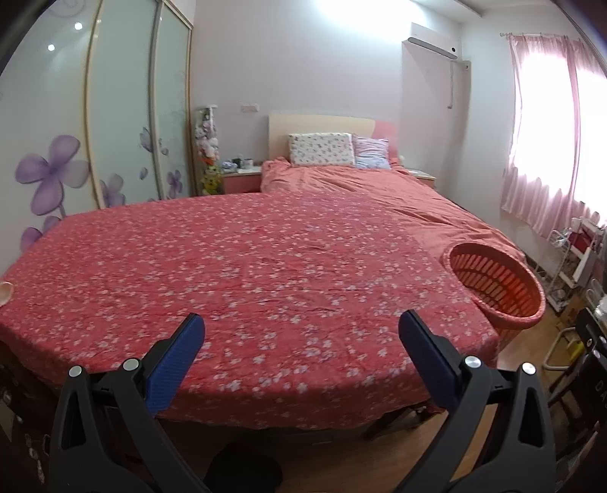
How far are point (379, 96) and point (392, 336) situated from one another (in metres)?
2.837

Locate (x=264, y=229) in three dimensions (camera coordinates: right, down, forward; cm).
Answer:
(-7.5, -3.8, 46.7)

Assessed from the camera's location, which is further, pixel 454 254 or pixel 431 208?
pixel 431 208

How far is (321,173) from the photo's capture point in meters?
2.011

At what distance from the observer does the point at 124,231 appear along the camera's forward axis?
0.447m

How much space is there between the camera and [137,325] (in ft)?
0.748

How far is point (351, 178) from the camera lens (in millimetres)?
1910

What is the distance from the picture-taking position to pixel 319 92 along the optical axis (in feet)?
7.062

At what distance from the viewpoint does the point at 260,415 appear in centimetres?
19.7

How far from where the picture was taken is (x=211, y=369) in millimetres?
196

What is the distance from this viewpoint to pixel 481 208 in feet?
7.628

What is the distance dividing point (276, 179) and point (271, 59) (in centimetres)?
147.1

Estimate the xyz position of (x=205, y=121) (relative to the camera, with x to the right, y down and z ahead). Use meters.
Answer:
(-0.984, -1.289, 1.981)

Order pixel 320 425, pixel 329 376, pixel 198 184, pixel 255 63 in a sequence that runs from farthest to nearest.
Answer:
pixel 198 184
pixel 255 63
pixel 320 425
pixel 329 376

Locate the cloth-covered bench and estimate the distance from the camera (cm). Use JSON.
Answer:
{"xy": [247, 273], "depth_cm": 33.6}

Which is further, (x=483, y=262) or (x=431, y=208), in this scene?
(x=431, y=208)

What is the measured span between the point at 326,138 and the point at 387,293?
226.0cm

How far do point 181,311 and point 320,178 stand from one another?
1776mm
